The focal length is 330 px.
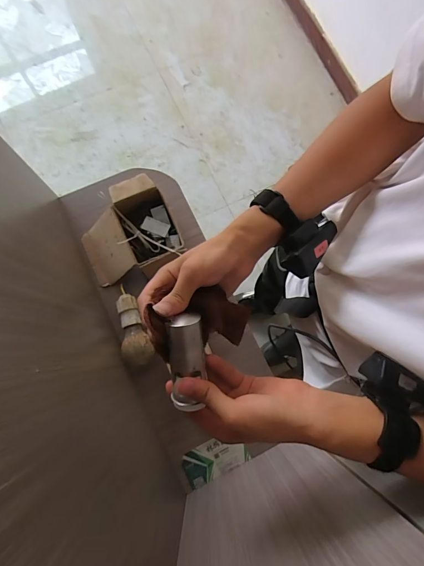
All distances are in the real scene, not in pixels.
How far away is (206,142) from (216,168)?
0.508ft

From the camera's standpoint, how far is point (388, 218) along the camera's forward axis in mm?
324

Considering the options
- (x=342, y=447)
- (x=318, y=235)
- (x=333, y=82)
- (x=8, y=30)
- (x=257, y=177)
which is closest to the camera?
(x=342, y=447)

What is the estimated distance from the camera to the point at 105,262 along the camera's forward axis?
662 mm

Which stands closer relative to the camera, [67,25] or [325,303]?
[325,303]

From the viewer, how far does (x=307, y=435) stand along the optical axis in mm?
286

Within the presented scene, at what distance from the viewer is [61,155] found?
1.71m

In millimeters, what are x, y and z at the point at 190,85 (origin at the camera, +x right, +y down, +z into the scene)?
(-115, -1048, 1791)

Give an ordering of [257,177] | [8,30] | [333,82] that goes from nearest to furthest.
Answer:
[257,177] → [333,82] → [8,30]

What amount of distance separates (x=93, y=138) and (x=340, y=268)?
5.608ft

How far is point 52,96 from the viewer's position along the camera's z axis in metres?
1.81

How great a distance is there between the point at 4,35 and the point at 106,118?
965mm

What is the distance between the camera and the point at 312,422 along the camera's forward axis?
0.29 m

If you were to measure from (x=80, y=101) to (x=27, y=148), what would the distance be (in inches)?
14.76

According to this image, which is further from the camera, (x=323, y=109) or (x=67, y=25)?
(x=67, y=25)

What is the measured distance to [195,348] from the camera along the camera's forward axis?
30.6cm

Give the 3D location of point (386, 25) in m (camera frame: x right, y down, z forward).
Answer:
(0.697, -1.026, 1.334)

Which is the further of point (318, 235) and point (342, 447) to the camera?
point (318, 235)

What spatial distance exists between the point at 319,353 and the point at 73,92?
1979mm

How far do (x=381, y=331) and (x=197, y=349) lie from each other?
0.17 metres

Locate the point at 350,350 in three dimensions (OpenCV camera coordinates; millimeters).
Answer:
(167, 82, 390)

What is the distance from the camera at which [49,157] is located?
1.72m

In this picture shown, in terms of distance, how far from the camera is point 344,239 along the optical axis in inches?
15.46
